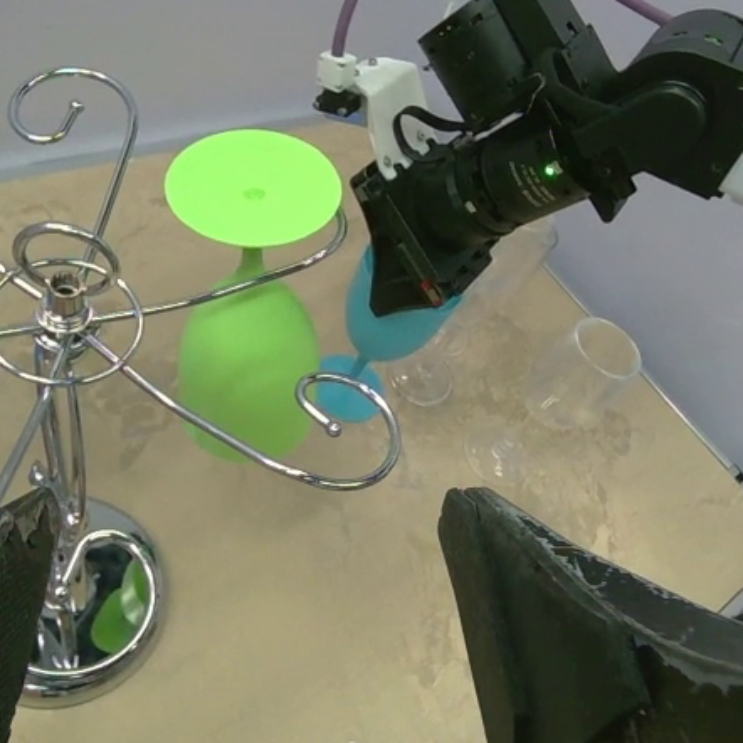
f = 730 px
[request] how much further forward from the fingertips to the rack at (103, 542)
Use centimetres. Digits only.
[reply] 18.5
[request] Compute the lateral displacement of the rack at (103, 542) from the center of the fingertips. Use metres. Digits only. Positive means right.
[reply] -0.138
